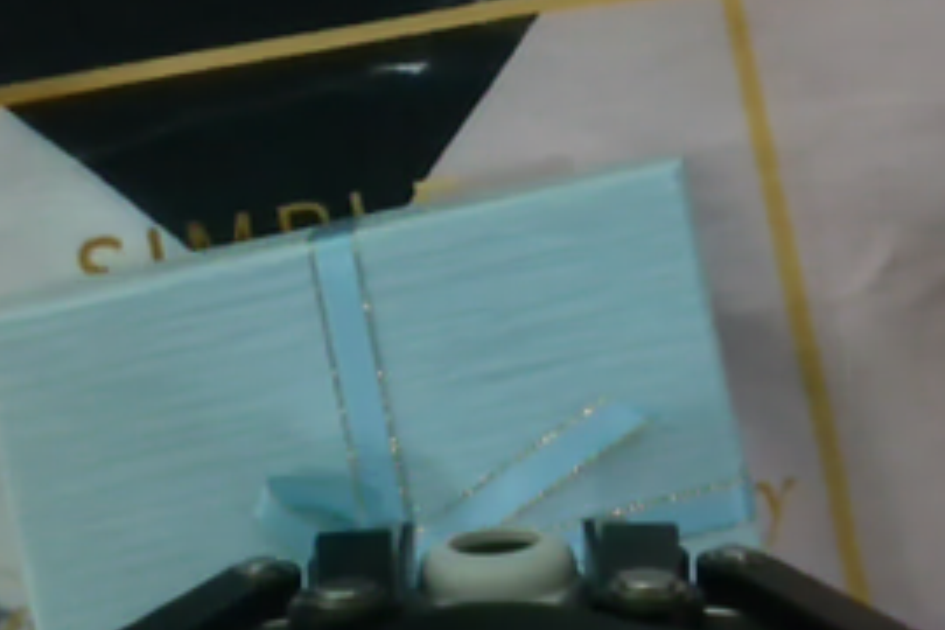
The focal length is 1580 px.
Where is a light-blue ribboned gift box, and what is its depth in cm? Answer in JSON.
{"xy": [432, 365], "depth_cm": 34.2}
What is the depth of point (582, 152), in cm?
40.1
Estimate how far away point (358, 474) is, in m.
0.341
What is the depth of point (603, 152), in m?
0.401
